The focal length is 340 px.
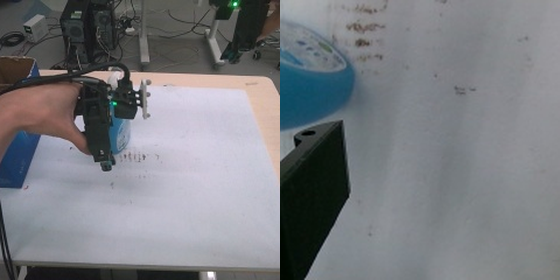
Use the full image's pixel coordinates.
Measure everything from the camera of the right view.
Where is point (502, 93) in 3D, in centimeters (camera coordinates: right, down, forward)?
(6.2, -3.5, 24.5)

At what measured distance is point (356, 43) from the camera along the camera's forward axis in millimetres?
251

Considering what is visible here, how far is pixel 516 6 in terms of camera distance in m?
0.227

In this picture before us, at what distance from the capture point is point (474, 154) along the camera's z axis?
0.261m

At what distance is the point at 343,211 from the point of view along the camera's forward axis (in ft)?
0.954

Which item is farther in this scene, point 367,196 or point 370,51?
point 367,196

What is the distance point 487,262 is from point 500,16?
20.0 centimetres

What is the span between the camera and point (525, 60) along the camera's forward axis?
236mm

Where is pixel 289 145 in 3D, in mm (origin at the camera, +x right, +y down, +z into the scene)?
(-105, 4, 281)

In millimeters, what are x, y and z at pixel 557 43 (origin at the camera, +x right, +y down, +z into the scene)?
(99, -69, 230)

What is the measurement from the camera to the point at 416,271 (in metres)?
0.297

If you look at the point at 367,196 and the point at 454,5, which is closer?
the point at 454,5

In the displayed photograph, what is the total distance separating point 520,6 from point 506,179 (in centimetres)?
13.0

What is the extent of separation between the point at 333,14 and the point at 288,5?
0.111 ft

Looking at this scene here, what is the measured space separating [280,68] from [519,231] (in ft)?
0.706

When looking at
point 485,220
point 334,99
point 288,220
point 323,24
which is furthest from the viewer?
point 485,220

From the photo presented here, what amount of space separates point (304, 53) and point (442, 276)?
0.214m

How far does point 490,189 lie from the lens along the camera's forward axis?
0.876 feet

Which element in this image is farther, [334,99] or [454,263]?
[454,263]

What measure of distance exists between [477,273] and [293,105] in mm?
210

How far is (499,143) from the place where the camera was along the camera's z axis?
0.255 meters

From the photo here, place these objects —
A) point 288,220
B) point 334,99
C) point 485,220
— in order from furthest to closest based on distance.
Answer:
point 485,220
point 334,99
point 288,220

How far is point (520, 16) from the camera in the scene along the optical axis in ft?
0.750
